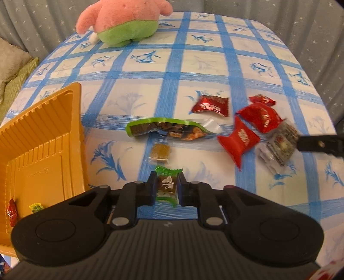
Query: What is the true 3D distance from the amber candy at (160, 152) to the surface at (154, 18), in cm? Tell me briefly.
Result: Just about 33.4 centimeters.
Query: If you stretched a string from the long green snack packet at (168, 129) straight to the orange tray at (43, 138), how long would it be, in cm? Tell me briefly.
Result: It's about 21.3 centimeters.
Query: So how far away from us is the amber candy at (160, 152) in this picture, in cm? Tell me briefly.
Result: Roughly 19.0 centimeters from the viewpoint.
Query: So how far away from us is the orange tray at (43, 138) in this picture, in cm? Tell me briefly.
Result: The camera is 21.2 centimeters from the orange tray at (43, 138).
